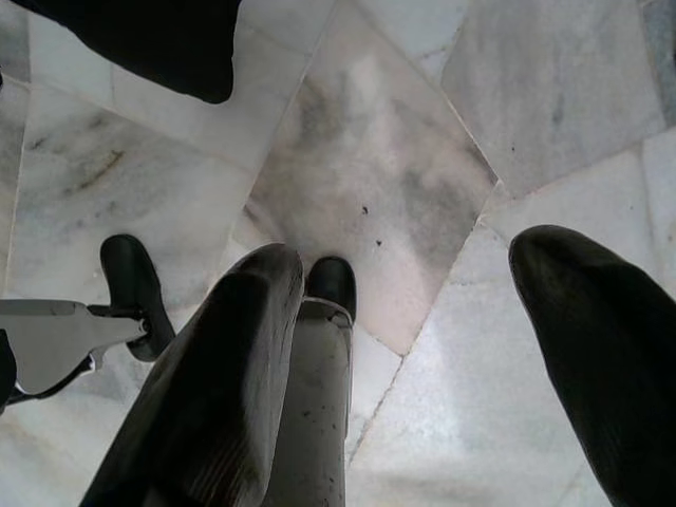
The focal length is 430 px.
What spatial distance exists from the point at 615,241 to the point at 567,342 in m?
0.633

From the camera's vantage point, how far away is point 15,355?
33.4cm

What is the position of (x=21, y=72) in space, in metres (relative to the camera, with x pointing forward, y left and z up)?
(0.602, 0.458, 0.258)

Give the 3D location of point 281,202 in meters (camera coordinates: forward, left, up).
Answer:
(0.608, 0.085, 0.071)

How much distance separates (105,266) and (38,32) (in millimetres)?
343

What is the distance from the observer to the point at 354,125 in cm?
59.4

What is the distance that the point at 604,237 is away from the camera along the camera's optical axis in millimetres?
603

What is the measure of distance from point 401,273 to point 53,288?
1.715 feet

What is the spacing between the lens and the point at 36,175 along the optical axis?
2.025 feet

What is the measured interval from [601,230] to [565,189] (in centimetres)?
7.9

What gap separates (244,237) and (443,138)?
31.4 cm

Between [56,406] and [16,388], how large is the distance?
39.7cm

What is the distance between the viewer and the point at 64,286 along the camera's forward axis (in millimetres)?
634

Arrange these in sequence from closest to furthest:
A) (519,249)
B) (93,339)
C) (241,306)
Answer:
(241,306), (519,249), (93,339)

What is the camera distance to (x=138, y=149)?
1.994ft

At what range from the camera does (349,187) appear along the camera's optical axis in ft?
1.975

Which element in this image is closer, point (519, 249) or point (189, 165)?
point (519, 249)

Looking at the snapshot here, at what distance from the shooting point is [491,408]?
2.079ft

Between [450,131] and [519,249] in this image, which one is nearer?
[519,249]

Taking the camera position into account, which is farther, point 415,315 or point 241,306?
point 415,315

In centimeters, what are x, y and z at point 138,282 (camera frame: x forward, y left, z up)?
(60.1, 28.7, -4.3)

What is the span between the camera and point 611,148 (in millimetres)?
590

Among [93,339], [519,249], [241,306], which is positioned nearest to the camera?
[241,306]
